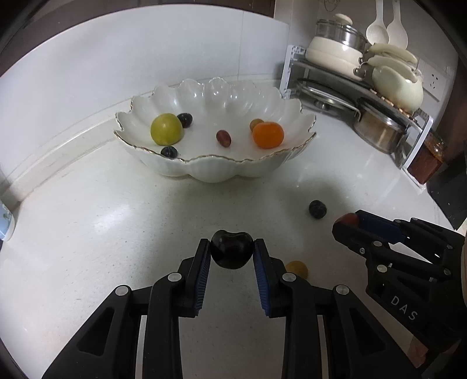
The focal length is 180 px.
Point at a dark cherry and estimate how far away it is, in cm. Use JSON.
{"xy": [232, 249], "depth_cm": 10.9}
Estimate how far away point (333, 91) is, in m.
0.452
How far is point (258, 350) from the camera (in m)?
0.105
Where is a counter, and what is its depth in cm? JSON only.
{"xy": [117, 219], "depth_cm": 17.4}
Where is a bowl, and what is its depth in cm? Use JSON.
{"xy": [216, 172], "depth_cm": 16.0}
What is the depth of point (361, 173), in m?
0.260
